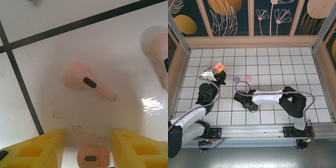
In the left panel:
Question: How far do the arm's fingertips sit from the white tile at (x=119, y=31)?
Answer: Roughly 6.8 centimeters.

